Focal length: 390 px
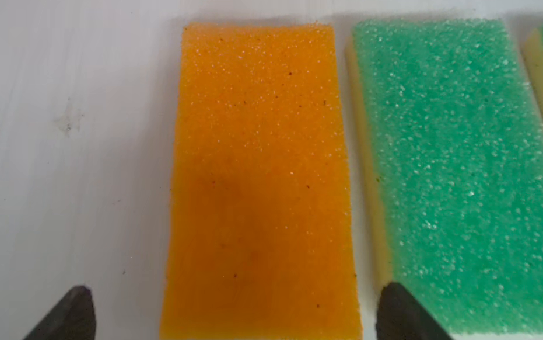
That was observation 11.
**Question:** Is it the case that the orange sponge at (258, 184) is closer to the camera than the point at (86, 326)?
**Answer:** no

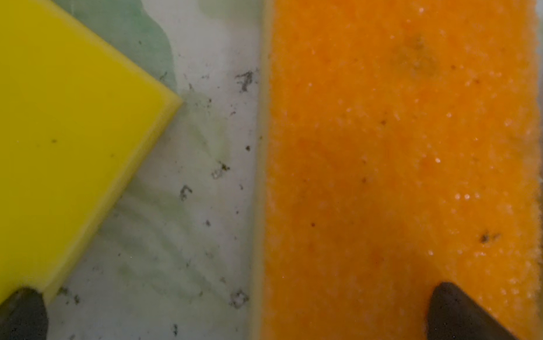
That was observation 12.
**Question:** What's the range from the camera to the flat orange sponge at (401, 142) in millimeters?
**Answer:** approximately 99 millimeters

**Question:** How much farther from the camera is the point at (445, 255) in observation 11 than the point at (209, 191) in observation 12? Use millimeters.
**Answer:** 36 millimeters

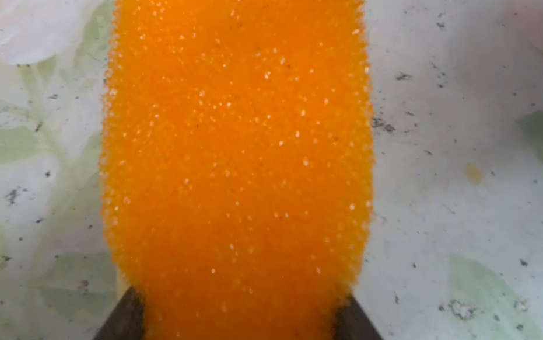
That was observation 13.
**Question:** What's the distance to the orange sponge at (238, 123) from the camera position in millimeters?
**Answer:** approximately 99 millimeters

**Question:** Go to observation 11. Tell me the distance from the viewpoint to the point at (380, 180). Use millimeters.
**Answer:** approximately 158 millimeters

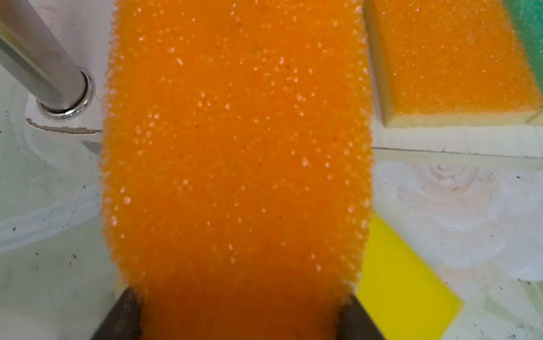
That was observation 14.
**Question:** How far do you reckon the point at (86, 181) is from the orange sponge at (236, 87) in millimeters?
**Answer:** approximately 196 millimeters

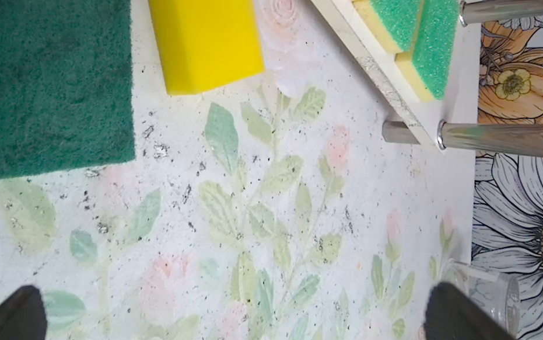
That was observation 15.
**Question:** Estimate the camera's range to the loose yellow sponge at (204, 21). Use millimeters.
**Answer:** approximately 241 millimeters

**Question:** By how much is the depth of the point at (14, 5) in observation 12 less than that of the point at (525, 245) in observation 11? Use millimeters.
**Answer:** 75 millimeters

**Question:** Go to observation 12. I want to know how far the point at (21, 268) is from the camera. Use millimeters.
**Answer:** approximately 87 millimeters

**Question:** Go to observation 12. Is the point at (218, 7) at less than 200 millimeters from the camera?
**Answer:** yes

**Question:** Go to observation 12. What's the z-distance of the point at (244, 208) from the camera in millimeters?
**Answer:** approximately 117 millimeters

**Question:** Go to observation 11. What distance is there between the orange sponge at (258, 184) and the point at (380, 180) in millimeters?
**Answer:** approximately 47 millimeters

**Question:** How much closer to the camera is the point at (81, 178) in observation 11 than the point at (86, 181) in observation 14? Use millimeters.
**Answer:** 90 millimeters

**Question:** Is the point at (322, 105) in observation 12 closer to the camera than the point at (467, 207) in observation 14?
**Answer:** yes

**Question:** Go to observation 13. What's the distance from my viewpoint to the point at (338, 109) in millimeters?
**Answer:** approximately 101 millimeters

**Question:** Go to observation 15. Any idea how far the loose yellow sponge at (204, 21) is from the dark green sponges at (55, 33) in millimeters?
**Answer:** approximately 99 millimeters

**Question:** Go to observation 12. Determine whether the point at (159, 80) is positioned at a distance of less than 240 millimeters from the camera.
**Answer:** yes

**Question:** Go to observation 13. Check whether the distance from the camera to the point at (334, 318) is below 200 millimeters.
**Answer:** yes

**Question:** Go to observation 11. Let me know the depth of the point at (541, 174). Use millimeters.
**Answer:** approximately 161 millimeters

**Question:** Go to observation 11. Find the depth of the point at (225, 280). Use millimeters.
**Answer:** approximately 145 millimeters

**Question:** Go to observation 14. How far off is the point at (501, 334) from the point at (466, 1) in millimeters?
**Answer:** approximately 171 millimeters

